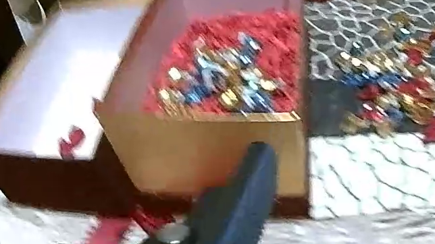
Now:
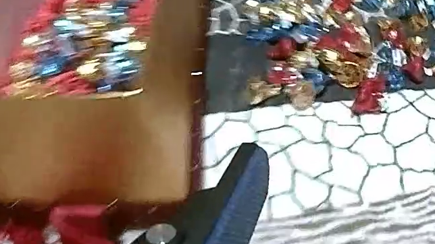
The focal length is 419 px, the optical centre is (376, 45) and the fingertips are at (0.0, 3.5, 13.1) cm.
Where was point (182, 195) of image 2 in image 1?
[302, 194]
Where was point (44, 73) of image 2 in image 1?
[187, 99]
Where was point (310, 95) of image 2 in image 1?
[391, 128]
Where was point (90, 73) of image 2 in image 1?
[230, 102]
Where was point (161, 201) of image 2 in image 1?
[288, 197]
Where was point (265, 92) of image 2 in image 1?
[357, 124]
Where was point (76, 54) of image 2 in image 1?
[214, 87]
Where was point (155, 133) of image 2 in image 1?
[288, 149]
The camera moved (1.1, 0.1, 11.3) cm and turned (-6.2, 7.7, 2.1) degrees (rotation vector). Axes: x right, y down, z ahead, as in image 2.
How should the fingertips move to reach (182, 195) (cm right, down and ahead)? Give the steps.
In image 1: (302, 194)
Lens distortion: too large to triangulate
Depth ≈ 21.1 cm
Right of the camera ≈ -11.2 cm
Down from the camera ≈ 8.6 cm
Offset = (right, down, depth) - fingertips = (-11.2, 8.6, 21.1) - (0.0, 3.5, 13.1) = (-11.2, 5.1, 8.0) cm
Is that point where the fingertips would close? no
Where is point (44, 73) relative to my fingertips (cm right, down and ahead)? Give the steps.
In image 1: (187, 99)
Lens distortion: too large to triangulate
Depth ≈ 21.8 cm
Right of the camera ≈ -22.6 cm
Down from the camera ≈ 1.9 cm
Offset = (right, down, depth) - fingertips = (-22.6, 1.9, 21.8) - (0.0, 3.5, 13.1) = (-22.6, -1.6, 8.7) cm
Is that point where the fingertips would close? no
